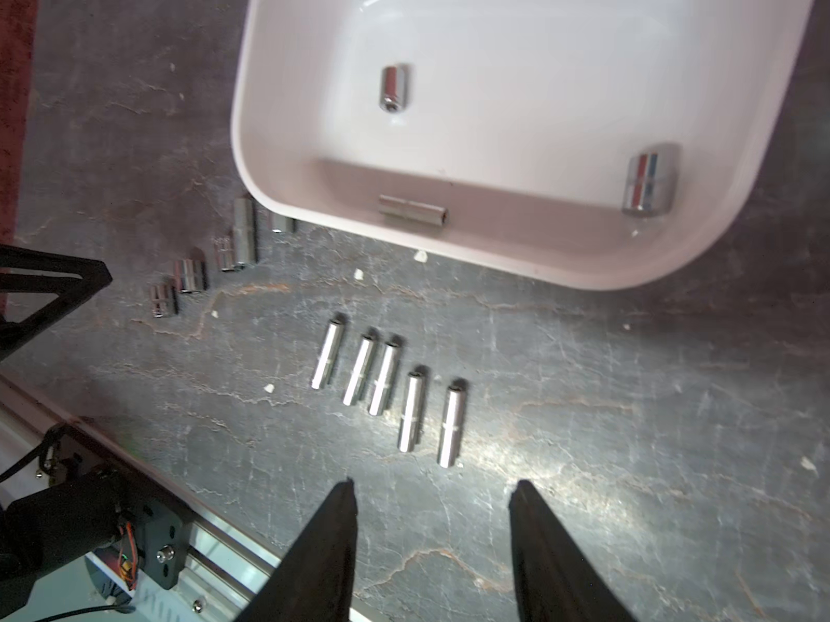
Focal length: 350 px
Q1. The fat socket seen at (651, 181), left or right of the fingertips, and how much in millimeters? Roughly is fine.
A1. 108 millimetres right to line up with the fat socket seen at (651, 181).

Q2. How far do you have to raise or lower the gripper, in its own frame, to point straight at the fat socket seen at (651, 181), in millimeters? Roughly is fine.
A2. The gripper's vertical error to the fat socket seen at (651, 181), expressed in its own frame, is 63 millimetres up.

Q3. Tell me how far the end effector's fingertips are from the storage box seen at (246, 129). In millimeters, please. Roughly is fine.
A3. Estimated at 205 millimetres.

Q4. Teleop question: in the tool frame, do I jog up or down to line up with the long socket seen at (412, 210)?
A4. In the gripper's frame, pointing straight at the long socket seen at (412, 210) requires the gripper to move up.

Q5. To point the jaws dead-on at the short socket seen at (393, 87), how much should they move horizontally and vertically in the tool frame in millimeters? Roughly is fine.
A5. 24 millimetres left and 105 millimetres up, then it's aligned.

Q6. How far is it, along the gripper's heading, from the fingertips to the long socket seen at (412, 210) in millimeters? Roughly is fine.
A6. It's 166 millimetres.

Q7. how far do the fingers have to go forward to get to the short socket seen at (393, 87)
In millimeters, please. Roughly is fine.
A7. I'd say 199 millimetres.

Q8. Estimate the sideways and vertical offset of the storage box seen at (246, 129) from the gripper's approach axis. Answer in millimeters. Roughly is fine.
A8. The sideways and vertical offset from the gripper's axis to the storage box seen at (246, 129) is 105 millimetres left and 83 millimetres up.

